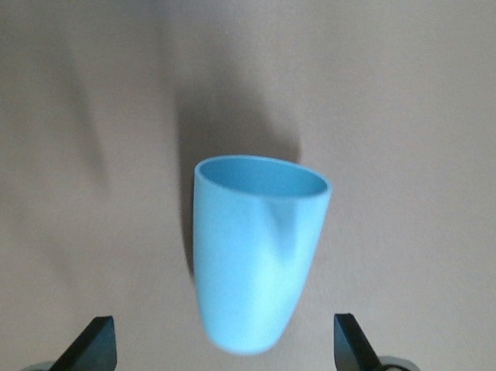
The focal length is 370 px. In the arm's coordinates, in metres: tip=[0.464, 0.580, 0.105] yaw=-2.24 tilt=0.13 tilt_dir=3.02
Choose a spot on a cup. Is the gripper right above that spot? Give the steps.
Cup: pixel (252, 261)
Where the gripper would land: (224, 282)
Offset right in the image ≈ 0.015 m
Offset up in the image ≈ 0.015 m
Image right, in the arm's axes = (cos(yaw), sin(yaw)) = (cos(-2.24), sin(-2.24)) = (-0.620, -0.784)
Image up, in the arm's axes = (-sin(yaw), cos(yaw)) = (0.784, -0.620)
Move = offset right × image right + offset up × image up = 0.015 × (-0.620, -0.784) + 0.015 × (0.784, -0.620) = (0.002, -0.021) m
Target = tip + move = (0.464, 0.580) + (0.002, -0.021) = (0.466, 0.559) m
Length of the move = √(0.002² + (-0.021)²) = 0.021 m
Lined up (within 0.02 m)? 0.021 ≥ 0.02, so no
